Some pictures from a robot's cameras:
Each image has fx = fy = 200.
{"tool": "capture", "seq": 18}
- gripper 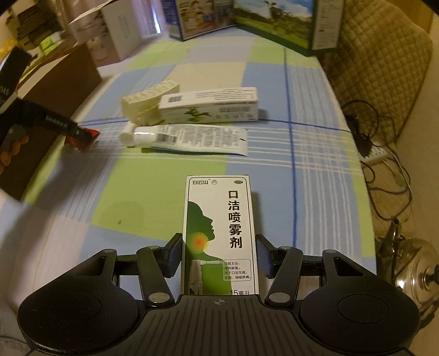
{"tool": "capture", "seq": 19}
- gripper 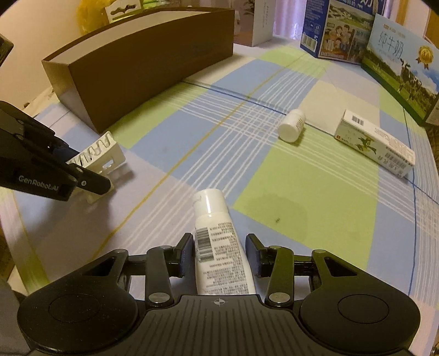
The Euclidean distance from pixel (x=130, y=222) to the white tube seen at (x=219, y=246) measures 0.100 metres.
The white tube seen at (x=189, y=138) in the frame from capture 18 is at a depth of 0.240 metres.
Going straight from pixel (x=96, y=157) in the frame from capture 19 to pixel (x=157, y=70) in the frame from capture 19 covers 0.187 metres.
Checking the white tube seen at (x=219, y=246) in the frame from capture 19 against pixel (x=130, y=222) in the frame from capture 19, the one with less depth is the white tube seen at (x=219, y=246) in the frame from capture 19.
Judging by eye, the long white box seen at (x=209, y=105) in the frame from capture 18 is 0.236 metres from the camera.
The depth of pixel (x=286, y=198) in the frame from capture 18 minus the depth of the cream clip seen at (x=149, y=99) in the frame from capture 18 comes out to -0.042 metres.
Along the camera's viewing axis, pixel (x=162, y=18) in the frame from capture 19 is 0.393 metres out.
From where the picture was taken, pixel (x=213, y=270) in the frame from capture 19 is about 0.116 metres away.
